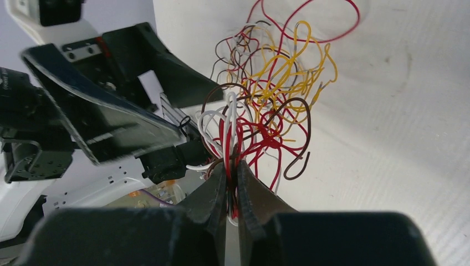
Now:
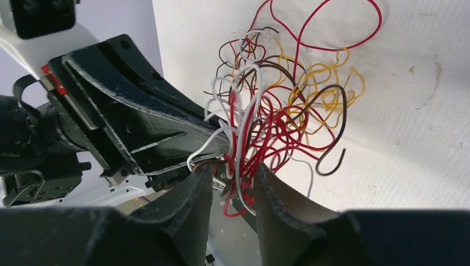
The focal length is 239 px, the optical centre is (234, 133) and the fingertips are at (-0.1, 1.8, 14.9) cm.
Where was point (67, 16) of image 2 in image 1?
[75, 12]
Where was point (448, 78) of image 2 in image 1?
[417, 67]
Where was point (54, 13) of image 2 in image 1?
[67, 9]
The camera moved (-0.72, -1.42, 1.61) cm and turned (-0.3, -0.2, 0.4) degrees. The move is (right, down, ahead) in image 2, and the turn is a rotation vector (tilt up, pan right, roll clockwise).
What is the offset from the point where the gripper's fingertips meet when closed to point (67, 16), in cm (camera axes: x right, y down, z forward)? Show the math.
In image 1: (75, 12)
Lens distortion: small
Without the rotation = (75, 12) rotated by (0.3, 0.2, -0.4) degrees = (75, 12)
Parallax in x = 75 − 67 = 8 px, too small to triangulate
Depth ≈ 16.9 cm
Right of the camera ≈ -12.0 cm
Down from the camera ≈ -8.3 cm
From the fingertips = (right, down, depth) − fingertips = (-12.0, -8.3, 16.9) − (-0.1, 1.8, 14.9) = (-11.9, -10.1, 2.0) cm
If I closed now, would that point be between the fingertips? no
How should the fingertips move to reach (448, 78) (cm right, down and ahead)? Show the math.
In image 1: (417, 67)
Lens distortion: small
Without the rotation = (417, 67) rotated by (0.3, 0.2, -0.4) degrees = (418, 64)
Parallax in x = 418 − 448 = -30 px
Pixels from centre = 418 − 234 = 184 px
Depth = (focal length × move right − pixels from centre × move ahead) ÷ parallax = (239 × (-0.72) − 184 × 1.61) ÷ (-30) = (-172.08 − 296.24) ÷ (-30) = -468.32 ÷ (-30) = 15.6 cm
Right of the camera = (x − centre x) × depth ÷ focal length = (448 − 234) × 15.6 ÷ 239 = 14.0 cm
Down from the camera = (y − centre y) × depth ÷ focal length = (78 − 133) × 15.6 ÷ 239 = -3.6 cm
From the fingertips = (right, down, depth) − fingertips = (14.0, -3.6, 15.6) − (-0.1, 1.8, 14.9) = (14.1, -5.4, 0.7) cm
If I closed now, would that point be between the fingertips? no
